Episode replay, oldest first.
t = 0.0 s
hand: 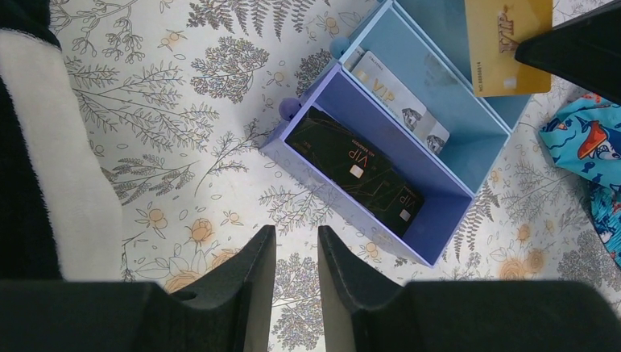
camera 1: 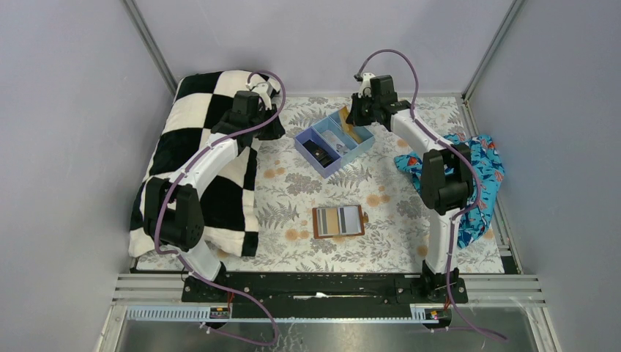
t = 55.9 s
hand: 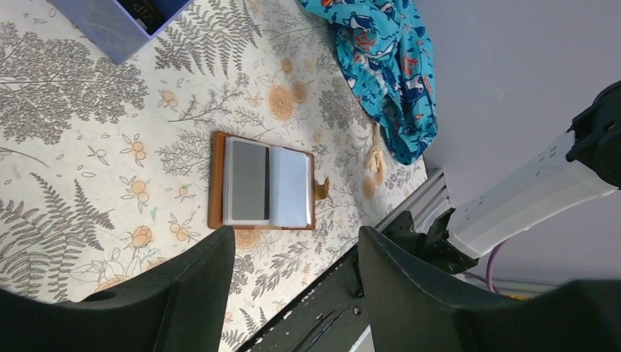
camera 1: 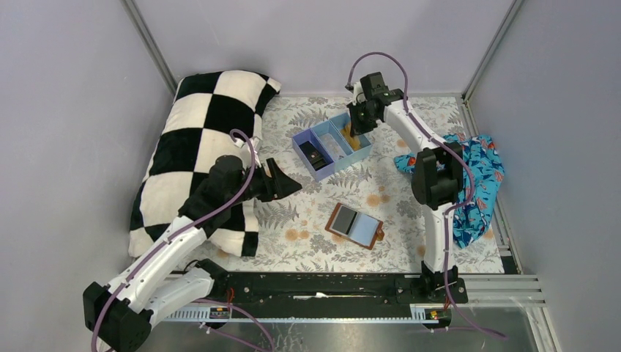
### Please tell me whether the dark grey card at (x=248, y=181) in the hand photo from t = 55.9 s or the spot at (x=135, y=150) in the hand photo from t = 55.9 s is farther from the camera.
the dark grey card at (x=248, y=181) in the hand photo from t = 55.9 s

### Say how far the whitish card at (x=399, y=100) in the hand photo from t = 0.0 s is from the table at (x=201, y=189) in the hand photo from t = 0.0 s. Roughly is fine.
roughly 21 cm

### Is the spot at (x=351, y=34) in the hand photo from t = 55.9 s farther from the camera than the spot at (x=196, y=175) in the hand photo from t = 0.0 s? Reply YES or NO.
YES

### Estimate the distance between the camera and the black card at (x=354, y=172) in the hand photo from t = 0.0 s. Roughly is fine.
roughly 32 cm

